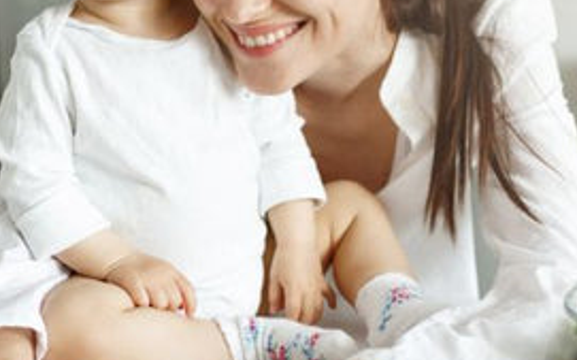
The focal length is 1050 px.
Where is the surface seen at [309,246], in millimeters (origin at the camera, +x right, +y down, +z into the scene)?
(18, 56, 901)

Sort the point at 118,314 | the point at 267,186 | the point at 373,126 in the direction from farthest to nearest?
1. the point at 373,126
2. the point at 267,186
3. the point at 118,314

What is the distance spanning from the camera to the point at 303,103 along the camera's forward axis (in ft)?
3.57

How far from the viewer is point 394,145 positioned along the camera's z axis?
3.49 ft

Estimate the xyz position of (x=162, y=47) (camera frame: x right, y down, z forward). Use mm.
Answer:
(-102, -107, 846)

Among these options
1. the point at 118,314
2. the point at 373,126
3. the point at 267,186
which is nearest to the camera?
the point at 118,314

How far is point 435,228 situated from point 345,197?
118 millimetres

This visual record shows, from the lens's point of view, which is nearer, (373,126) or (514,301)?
(514,301)

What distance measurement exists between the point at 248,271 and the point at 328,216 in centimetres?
12

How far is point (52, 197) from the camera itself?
780 mm

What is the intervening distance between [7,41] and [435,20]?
3.50 ft

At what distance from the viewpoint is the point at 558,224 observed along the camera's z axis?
858mm

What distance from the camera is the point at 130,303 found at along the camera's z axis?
2.48 feet

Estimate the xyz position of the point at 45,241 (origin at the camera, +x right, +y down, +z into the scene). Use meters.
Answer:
(-0.18, 0.05, 0.77)

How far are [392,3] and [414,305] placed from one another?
0.33 meters

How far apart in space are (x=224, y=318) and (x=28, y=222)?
0.16m

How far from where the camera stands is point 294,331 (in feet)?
2.57

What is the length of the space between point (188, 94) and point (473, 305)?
0.28m

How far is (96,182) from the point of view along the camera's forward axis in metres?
0.83

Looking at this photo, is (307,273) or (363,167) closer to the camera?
(307,273)

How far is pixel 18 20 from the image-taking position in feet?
5.93

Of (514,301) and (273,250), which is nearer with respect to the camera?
(514,301)

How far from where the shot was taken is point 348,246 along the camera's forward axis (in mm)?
938
